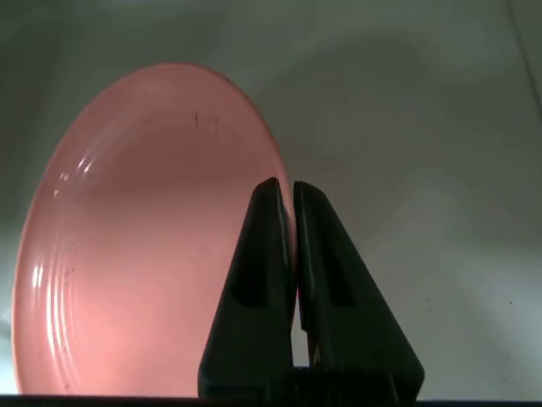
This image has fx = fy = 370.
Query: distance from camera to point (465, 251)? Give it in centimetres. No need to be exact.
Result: The distance between the lens and point (465, 251) is 21 centimetres.
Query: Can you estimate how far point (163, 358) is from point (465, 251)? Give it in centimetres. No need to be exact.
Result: The real-world distance between point (465, 251) and point (163, 358) is approximately 17 centimetres.
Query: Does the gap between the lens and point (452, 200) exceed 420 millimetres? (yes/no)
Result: no
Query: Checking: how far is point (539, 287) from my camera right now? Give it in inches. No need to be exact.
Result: In camera coordinates, point (539, 287) has a depth of 8 inches.
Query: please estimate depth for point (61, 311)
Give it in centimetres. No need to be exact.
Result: Point (61, 311) is at a depth of 18 centimetres.
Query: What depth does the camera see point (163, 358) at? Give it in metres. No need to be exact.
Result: Point (163, 358) is at a depth of 0.16 metres.
